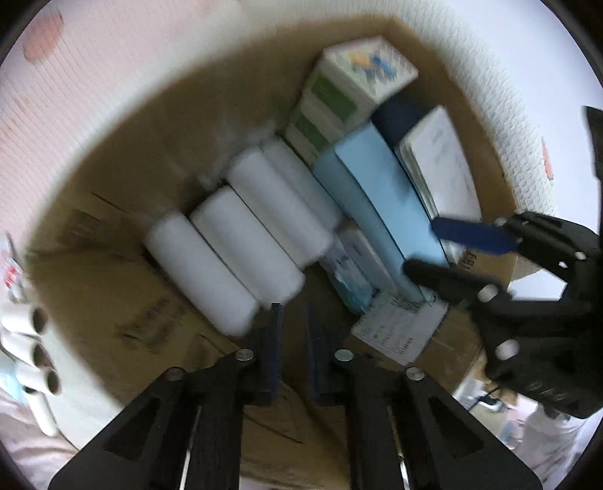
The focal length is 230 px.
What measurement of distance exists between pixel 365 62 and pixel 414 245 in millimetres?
177

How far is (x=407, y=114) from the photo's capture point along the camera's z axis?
17.5 centimetres

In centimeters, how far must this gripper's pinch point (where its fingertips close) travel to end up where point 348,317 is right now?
22.1

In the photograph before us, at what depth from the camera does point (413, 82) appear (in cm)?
16.6

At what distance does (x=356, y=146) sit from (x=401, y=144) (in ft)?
0.134

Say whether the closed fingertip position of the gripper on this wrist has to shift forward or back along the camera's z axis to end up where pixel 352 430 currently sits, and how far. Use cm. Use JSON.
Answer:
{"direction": "back", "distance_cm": 8.1}

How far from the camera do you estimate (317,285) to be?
1.003ft

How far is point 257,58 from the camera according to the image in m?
0.097

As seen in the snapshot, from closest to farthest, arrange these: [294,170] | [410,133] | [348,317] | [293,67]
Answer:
[293,67]
[410,133]
[294,170]
[348,317]

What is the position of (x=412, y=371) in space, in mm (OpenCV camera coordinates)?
(40, 42, 66)

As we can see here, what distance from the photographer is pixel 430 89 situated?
16.1 cm

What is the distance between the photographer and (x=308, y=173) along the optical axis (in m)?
0.240

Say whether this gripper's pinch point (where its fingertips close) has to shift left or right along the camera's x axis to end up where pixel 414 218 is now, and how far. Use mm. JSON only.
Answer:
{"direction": "right", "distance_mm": 113}

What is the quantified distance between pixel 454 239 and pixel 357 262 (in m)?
0.122

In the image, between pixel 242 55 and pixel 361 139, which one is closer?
pixel 242 55

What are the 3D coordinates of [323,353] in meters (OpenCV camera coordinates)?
(0.011, 0.041, 0.087)

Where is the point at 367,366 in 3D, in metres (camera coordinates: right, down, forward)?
(0.025, 0.041, 0.073)

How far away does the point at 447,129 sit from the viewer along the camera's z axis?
17.1cm

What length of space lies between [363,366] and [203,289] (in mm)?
170

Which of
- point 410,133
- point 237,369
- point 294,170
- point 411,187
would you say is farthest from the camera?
point 294,170

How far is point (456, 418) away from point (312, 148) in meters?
0.253

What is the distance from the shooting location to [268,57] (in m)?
0.102

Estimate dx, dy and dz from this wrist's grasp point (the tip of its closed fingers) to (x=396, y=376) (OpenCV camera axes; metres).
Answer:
(0.035, 0.009, -0.064)

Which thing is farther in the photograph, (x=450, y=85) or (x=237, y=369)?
(x=450, y=85)

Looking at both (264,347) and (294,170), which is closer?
(264,347)

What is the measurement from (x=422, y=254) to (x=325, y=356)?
17.9 cm

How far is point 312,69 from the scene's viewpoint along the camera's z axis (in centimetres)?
14.6
